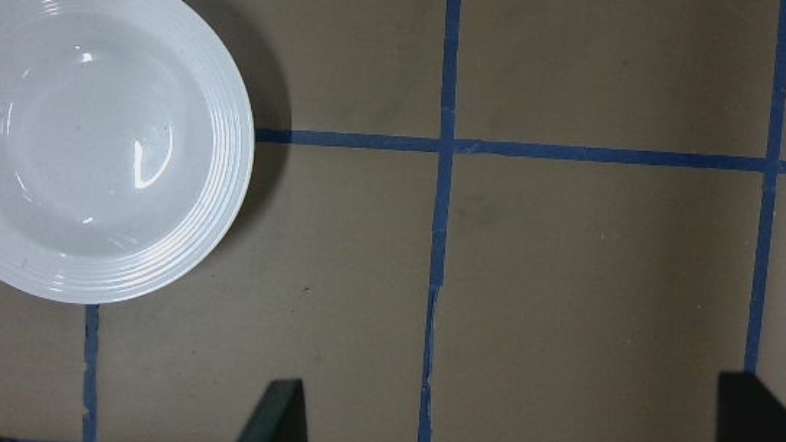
Give the distance from the end effector fingertips to the empty white round plate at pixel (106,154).
around 40.9 cm
